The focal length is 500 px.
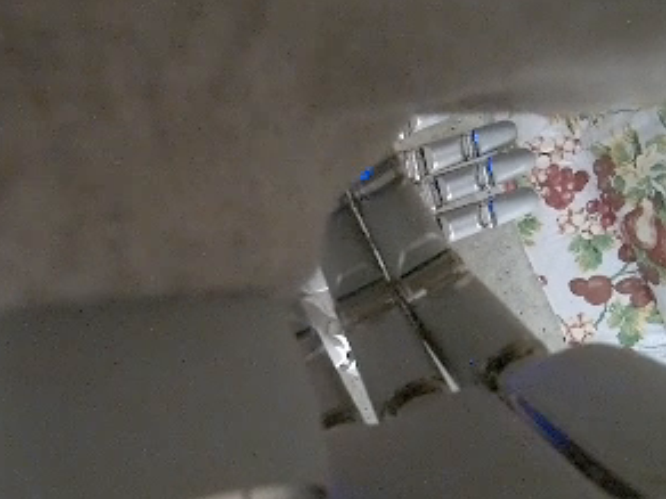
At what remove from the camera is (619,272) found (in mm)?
714

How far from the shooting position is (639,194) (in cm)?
67.4

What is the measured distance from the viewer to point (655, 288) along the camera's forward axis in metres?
0.682

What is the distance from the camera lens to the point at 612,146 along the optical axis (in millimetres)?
693
